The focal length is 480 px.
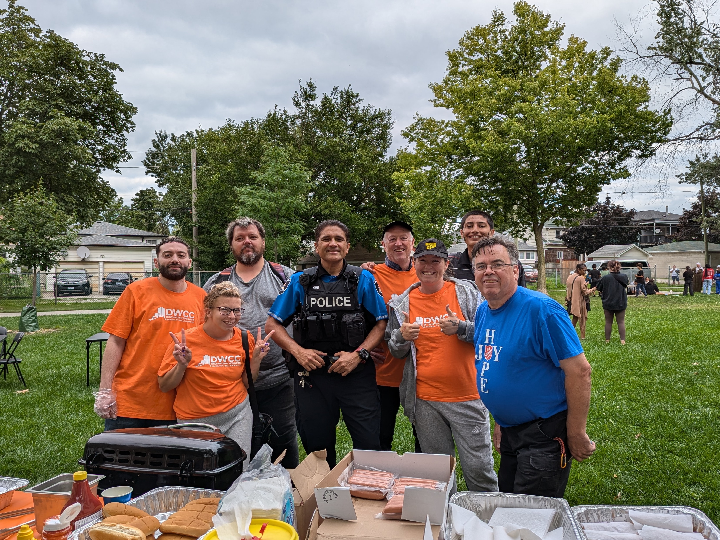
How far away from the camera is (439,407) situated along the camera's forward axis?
3.26 meters

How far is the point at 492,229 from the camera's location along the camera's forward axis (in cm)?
453

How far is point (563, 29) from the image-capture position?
76.5 ft

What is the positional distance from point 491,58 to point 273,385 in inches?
951

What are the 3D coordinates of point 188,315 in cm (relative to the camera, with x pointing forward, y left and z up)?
(333, 119, -32)

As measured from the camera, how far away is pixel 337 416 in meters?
3.44

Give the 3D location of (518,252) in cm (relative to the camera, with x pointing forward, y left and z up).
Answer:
(257, -83, 9)

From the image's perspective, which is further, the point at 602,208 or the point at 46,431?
the point at 602,208

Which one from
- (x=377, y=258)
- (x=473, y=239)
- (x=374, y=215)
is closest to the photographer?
(x=473, y=239)

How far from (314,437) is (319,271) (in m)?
1.17

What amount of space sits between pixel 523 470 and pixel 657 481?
297cm

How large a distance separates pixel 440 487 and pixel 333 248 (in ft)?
5.84

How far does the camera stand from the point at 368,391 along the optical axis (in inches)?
133

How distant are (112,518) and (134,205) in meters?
63.3

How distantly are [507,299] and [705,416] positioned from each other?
5304mm

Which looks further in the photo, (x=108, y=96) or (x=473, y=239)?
(x=108, y=96)

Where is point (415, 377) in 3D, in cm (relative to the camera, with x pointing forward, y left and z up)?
(336, -38, -74)

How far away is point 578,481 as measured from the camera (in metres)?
4.47

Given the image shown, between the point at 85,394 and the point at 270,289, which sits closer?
the point at 270,289

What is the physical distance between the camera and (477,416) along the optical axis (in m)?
3.22

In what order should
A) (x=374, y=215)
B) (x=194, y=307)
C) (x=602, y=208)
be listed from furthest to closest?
1. (x=602, y=208)
2. (x=374, y=215)
3. (x=194, y=307)

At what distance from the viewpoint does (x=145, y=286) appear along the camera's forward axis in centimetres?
338

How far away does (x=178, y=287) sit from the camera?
3424 millimetres
